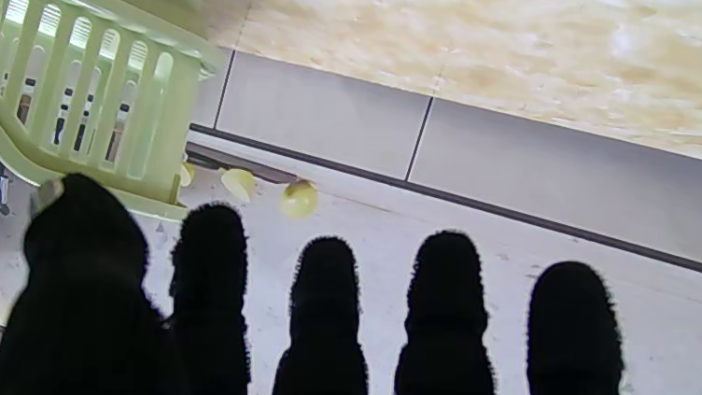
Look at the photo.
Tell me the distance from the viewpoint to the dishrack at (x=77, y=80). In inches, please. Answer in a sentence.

I'd estimate 14.7 inches.

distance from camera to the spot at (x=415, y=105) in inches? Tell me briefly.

Roughly 22.7 inches from the viewpoint.

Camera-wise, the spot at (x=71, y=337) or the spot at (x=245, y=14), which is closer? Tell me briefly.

The spot at (x=71, y=337).

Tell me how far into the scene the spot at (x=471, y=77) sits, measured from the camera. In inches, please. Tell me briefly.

Maybe 18.2 inches.

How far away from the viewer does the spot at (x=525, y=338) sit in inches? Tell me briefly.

Estimated at 20.9 inches.

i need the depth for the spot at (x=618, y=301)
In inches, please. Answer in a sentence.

It's 20.3 inches away.

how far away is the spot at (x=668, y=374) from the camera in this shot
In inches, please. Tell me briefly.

Estimated at 19.6 inches.

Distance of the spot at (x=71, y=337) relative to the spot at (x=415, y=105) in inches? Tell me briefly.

Roughly 21.3 inches.

